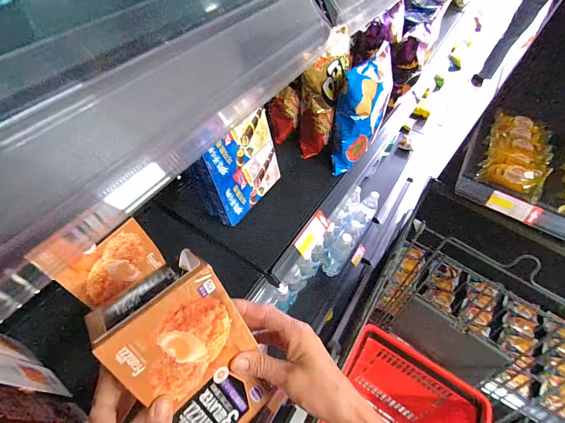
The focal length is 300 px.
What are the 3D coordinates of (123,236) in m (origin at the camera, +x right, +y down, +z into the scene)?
(-0.205, 0.033, 0.393)

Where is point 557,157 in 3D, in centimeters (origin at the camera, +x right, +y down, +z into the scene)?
(59.6, -11.8, 66.0)

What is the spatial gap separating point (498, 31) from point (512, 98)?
1957 millimetres

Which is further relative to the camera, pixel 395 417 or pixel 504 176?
pixel 395 417

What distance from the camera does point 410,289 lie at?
0.85 meters

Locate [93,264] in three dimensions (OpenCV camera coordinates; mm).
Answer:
(-230, 65, 370)

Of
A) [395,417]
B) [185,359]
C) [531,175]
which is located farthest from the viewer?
[395,417]

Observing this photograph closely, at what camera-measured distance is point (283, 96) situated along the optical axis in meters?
0.62

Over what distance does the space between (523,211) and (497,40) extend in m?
2.18

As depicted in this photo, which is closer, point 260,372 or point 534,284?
point 260,372

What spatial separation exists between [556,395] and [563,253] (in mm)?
489

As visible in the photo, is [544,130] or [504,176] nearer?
[504,176]

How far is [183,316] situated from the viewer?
26.5 cm

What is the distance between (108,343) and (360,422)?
237 millimetres

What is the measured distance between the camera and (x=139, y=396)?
0.837 feet

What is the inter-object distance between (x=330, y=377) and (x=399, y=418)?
30.77 inches

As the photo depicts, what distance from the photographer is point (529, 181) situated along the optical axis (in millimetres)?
597

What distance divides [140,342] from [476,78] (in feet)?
9.39

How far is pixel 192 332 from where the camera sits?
10.80 inches

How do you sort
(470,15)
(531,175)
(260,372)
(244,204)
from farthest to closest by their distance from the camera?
1. (470,15)
2. (531,175)
3. (244,204)
4. (260,372)

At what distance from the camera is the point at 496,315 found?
106.3 centimetres

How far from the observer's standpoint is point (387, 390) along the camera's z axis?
87.2cm

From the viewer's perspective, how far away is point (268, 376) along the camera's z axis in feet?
1.00
